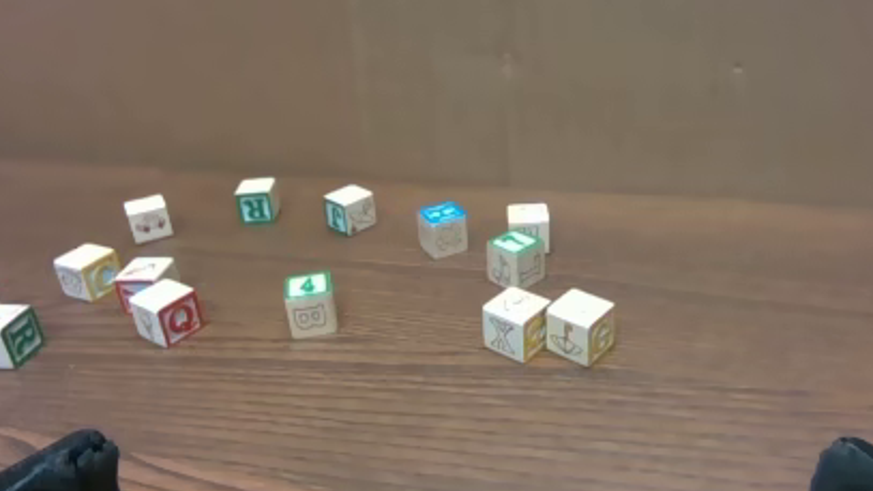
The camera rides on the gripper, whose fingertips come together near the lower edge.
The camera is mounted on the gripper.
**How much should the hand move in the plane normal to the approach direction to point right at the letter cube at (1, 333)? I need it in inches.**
Move the gripper 12 inches left and 7 inches down.

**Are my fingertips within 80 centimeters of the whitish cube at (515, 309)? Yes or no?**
Yes.

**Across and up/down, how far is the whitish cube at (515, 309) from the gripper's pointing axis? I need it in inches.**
Right: 1 inch and down: 6 inches.

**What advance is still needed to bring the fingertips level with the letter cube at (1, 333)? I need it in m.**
Around 0.28 meters.

